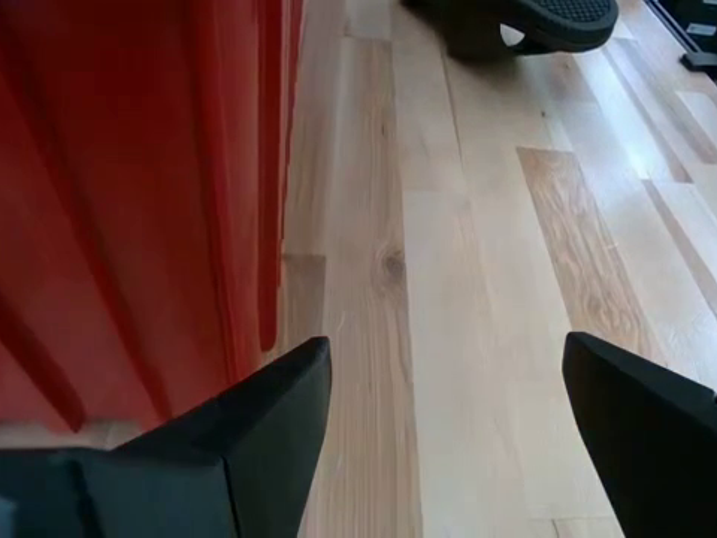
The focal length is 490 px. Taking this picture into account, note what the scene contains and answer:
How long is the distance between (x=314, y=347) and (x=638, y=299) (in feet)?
0.780

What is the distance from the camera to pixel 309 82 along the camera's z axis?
1.236ft

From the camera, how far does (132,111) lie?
97 mm

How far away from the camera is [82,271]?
131 millimetres

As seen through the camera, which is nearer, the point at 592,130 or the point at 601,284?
the point at 601,284

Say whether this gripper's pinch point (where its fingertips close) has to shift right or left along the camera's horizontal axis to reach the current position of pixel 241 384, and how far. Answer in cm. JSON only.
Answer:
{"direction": "left", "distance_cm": 4.0}

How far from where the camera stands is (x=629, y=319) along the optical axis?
0.254 metres

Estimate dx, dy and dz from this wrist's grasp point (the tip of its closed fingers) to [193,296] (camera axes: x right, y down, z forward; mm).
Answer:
(-67, -12, 32)

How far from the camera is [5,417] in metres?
0.200

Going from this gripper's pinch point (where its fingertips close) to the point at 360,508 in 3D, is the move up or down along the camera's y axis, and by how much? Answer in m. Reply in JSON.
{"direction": "down", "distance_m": 0.073}

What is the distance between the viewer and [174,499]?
0.048 metres

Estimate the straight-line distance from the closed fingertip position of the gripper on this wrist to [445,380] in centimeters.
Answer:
12.3

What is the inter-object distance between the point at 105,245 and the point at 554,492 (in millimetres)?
188

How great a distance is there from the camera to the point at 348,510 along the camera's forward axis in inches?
7.35

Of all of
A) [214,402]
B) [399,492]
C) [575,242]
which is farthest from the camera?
[575,242]

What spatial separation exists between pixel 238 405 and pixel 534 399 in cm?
18.4

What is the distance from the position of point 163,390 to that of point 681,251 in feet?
0.995

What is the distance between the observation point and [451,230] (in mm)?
287

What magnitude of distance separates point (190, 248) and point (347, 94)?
27.9cm

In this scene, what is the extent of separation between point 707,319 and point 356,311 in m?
0.201

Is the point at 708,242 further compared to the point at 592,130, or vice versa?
the point at 592,130

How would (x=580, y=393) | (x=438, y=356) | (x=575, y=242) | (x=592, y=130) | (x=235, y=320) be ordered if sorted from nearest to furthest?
1. (x=580, y=393)
2. (x=235, y=320)
3. (x=438, y=356)
4. (x=575, y=242)
5. (x=592, y=130)

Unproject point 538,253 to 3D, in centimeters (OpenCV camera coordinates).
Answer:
(10.8, -0.9, 28.0)

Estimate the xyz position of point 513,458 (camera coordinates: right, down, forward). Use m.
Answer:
(0.067, 0.082, 0.202)

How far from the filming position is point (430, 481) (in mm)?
194

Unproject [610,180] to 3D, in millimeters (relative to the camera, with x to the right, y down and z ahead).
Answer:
(181, -64, 331)

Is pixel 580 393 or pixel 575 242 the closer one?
pixel 580 393
